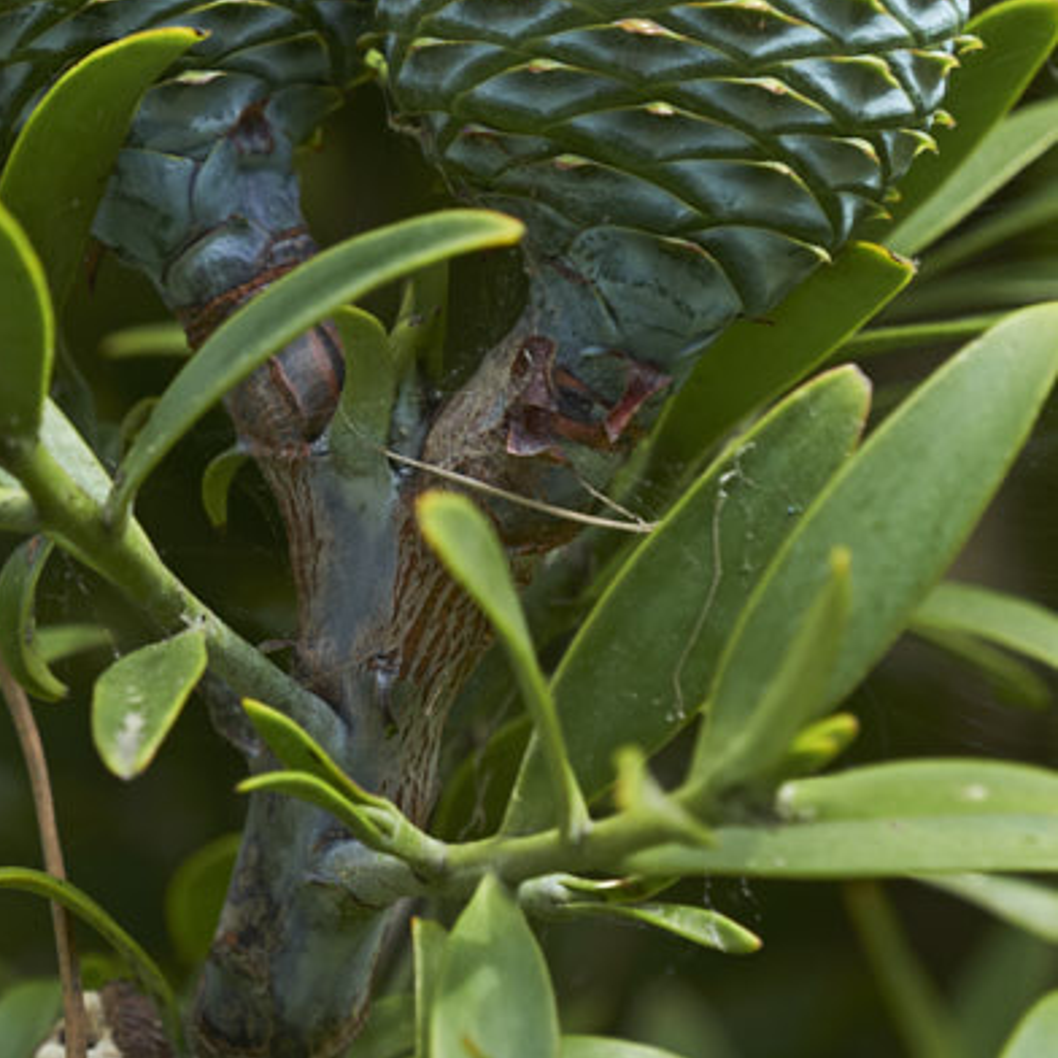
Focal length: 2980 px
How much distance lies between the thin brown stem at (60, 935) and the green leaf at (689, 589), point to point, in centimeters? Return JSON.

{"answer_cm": 9.4}

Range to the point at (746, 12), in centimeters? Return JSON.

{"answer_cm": 31.1}

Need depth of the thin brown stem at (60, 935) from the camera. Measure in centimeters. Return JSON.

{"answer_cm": 35.6}

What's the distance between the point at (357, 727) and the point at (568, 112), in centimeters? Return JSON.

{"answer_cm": 7.4}

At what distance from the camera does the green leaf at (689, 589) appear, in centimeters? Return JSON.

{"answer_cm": 31.3}

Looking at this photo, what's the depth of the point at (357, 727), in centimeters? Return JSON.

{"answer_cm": 33.5}

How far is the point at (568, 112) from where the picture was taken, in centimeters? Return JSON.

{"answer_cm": 31.6}

